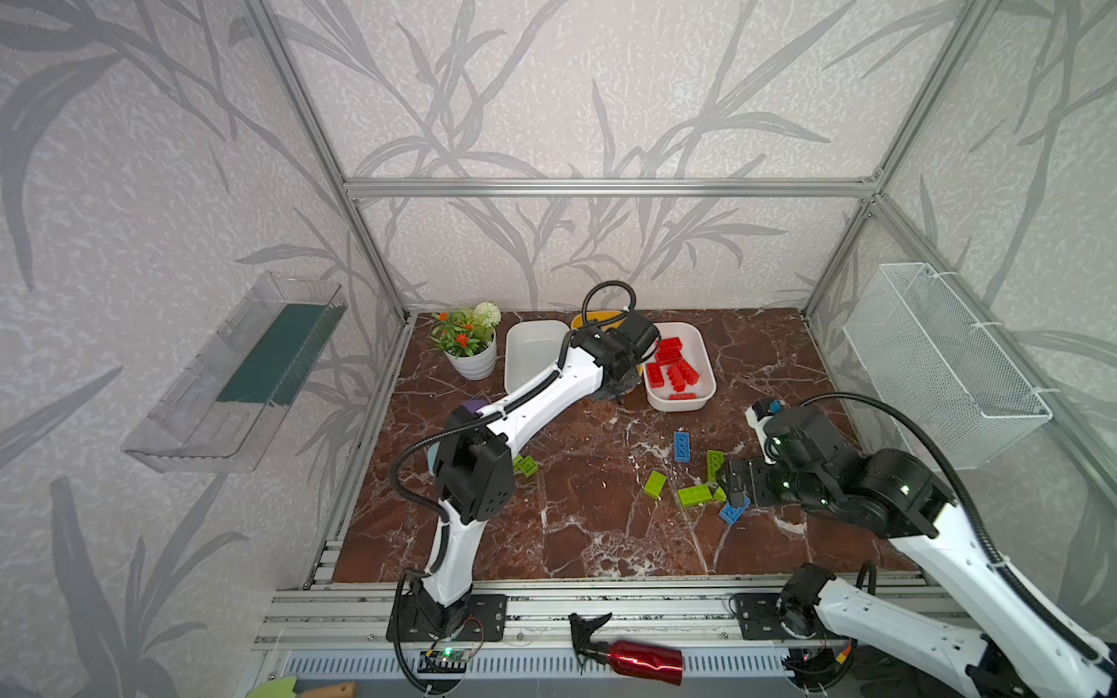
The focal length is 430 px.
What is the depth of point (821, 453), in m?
0.479
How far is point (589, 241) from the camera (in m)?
1.100
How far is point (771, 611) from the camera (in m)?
0.754
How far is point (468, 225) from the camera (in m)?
1.058
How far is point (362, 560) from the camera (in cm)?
81.6
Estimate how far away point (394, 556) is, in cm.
82.2
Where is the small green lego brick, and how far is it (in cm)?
(654, 486), 89.5 cm
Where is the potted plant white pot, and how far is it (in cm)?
(468, 337), 97.6 cm
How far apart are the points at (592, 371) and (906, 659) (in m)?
0.533
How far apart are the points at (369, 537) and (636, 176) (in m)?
0.942
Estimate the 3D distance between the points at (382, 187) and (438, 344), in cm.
36.9
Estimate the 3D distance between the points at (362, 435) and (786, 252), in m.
1.168
